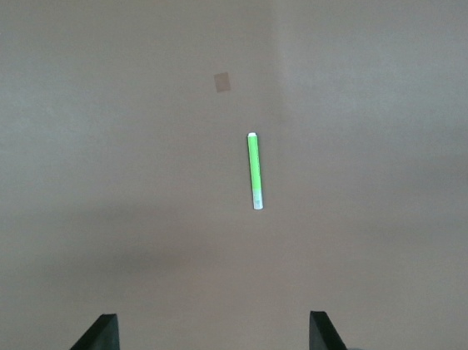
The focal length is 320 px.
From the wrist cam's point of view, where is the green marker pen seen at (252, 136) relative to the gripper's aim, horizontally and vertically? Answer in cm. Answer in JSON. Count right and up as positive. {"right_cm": 3.8, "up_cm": 12.9}
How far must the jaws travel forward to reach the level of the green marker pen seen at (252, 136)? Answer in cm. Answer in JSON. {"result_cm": 39.5}
